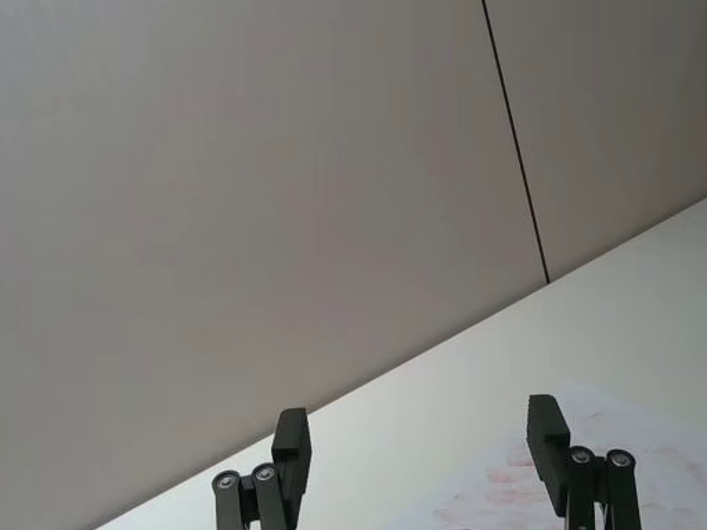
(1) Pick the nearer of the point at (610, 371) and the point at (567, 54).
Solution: the point at (610, 371)
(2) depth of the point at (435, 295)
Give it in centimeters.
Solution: approximately 57.5cm
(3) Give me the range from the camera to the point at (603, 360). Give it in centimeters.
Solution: approximately 39.2cm
